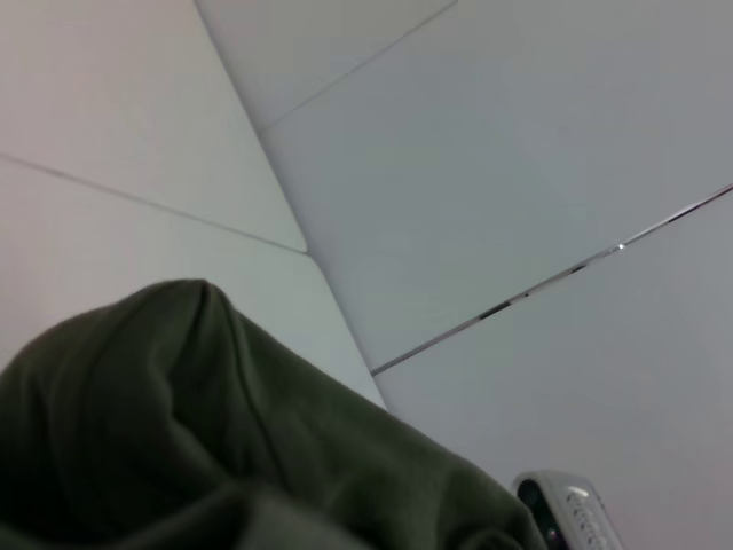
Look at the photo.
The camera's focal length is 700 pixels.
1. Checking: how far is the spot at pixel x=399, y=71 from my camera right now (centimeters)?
90.2cm
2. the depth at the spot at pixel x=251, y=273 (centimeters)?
72.0cm
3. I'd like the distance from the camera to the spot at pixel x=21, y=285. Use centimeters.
41.2cm
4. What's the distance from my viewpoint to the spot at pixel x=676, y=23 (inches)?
31.2in
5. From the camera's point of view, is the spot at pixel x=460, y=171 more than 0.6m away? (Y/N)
Y
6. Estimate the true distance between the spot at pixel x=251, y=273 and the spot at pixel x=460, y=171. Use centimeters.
30.8cm
